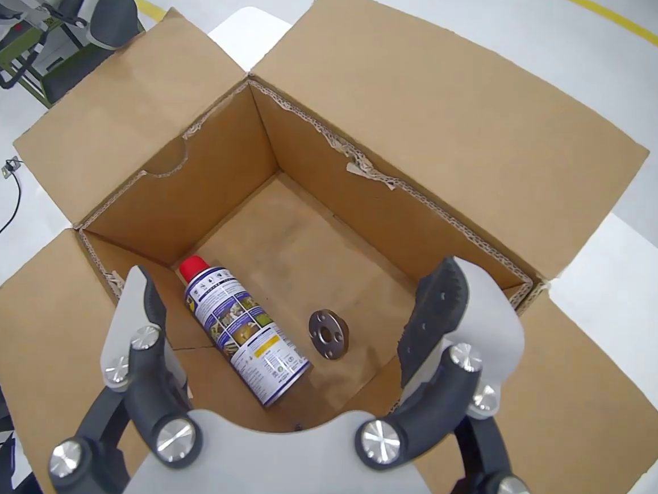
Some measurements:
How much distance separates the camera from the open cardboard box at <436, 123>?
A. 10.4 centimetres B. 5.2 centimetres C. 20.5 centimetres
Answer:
C. 20.5 centimetres
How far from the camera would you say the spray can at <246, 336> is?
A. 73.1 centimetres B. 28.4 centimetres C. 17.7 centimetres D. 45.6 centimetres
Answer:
B. 28.4 centimetres
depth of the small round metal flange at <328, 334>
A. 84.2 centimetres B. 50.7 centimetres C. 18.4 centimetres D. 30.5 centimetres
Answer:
D. 30.5 centimetres
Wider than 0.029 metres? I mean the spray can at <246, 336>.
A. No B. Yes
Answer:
B. Yes
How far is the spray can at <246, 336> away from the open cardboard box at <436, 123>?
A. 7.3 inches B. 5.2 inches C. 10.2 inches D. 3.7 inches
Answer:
C. 10.2 inches
